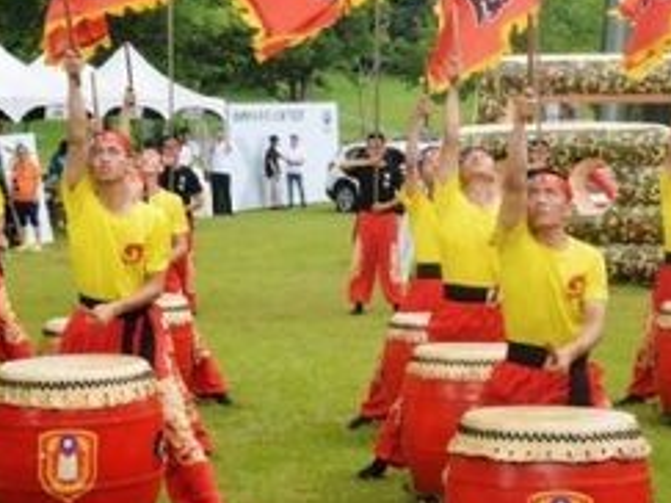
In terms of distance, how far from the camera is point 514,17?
1225 cm

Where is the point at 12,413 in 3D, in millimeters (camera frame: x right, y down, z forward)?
(-1398, 699, 7601)

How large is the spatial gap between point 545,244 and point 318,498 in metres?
2.57

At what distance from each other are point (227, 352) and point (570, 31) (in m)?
38.8

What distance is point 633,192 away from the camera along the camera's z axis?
61.8ft

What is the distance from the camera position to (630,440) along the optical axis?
21.2 ft

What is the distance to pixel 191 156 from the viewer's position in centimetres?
3155

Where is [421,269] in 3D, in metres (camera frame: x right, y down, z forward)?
(0.55, 0.12, 11.10)

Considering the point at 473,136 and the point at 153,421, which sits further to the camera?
the point at 473,136

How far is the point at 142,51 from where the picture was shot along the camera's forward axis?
39.8 metres

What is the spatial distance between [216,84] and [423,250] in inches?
1309

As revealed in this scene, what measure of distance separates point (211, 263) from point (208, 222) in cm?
874

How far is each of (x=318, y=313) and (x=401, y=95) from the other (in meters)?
46.2

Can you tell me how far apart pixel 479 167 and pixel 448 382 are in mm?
1462

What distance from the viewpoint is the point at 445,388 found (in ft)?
27.9

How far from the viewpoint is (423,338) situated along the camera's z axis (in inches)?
396

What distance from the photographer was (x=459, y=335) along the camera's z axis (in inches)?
368

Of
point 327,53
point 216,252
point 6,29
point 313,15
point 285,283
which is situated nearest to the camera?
point 313,15

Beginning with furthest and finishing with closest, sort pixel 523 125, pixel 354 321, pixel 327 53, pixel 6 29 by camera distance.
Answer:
pixel 327 53
pixel 6 29
pixel 354 321
pixel 523 125

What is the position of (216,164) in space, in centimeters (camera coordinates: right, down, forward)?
(-236, -174, 3458)

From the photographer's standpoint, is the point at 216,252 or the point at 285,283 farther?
the point at 216,252

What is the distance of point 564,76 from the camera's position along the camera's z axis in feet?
65.5
